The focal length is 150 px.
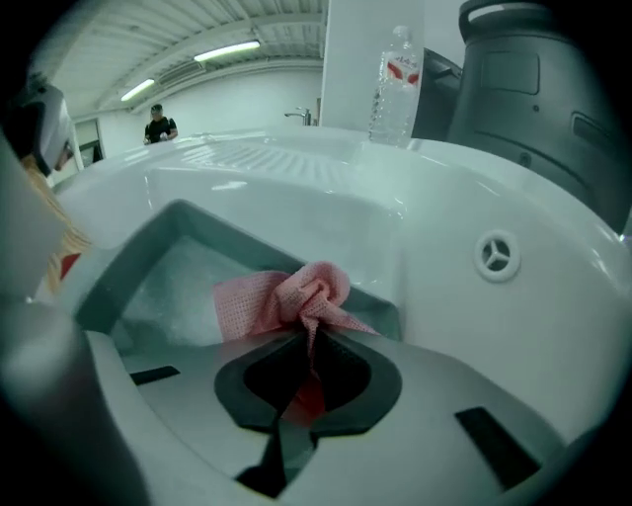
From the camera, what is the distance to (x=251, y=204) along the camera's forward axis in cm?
12.3

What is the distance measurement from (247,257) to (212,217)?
3.7cm

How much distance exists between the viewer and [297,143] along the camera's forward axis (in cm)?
25.0

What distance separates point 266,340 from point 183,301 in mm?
61

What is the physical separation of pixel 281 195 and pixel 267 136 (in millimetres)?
215

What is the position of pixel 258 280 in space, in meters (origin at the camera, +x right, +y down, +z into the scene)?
(-0.040, 0.021, 0.102)

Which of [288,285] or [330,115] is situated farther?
[330,115]

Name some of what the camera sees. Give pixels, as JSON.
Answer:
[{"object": "bunched pink mesh scrubber", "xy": [285, 296]}]

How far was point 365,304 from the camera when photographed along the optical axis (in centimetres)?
12.4

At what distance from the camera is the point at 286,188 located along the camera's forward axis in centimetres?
13.1

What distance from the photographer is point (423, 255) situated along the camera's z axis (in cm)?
10.6

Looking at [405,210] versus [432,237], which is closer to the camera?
[432,237]

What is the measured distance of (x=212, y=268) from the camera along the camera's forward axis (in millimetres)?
98

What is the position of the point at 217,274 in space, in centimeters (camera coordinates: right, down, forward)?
(-7.2, 1.7, 9.8)

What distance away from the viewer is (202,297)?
85 mm

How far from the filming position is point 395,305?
121 millimetres

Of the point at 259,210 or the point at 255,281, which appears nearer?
the point at 255,281

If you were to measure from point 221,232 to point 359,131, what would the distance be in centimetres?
35.6
